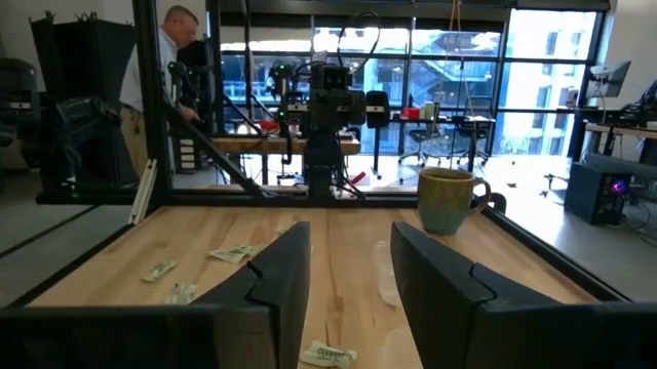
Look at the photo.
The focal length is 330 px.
The range from the camera to the surface at 400,142 is 4.30 m.
Looking at the surface at 37,273 and the surface at 421,300, what sits nearer the lens is the surface at 421,300.
From the lens, the surface at 66,189 is about 0.75 m away.
From the lens, the surface at 154,57 is about 0.68 m away.
